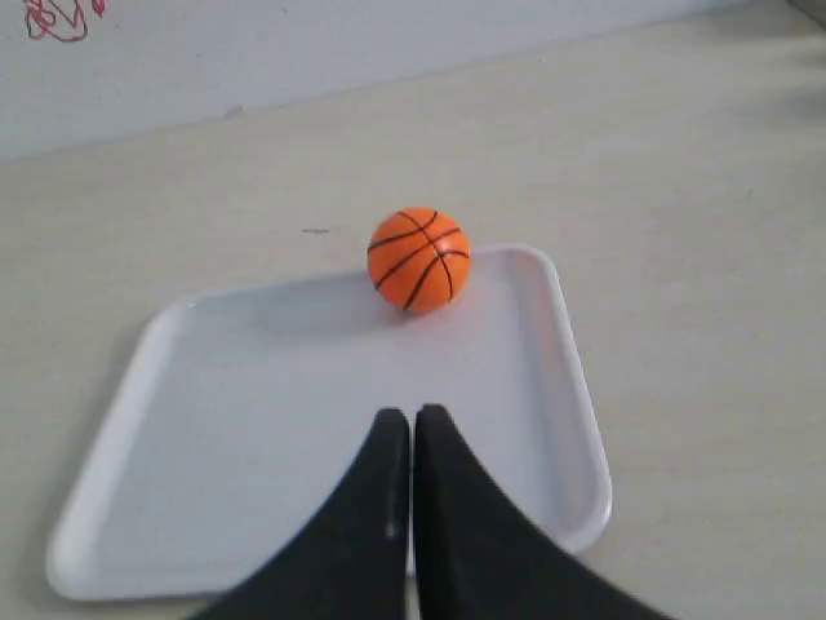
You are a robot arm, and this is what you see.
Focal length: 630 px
**how far forward along the gripper's axis is the orange ball at x=416, y=258 relative to the finger tips
Tell me briefly.**
Roughly 9.3 inches ahead of the tips.

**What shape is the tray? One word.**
Rectangular

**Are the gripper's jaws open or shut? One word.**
Shut

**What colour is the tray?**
The tray is white.

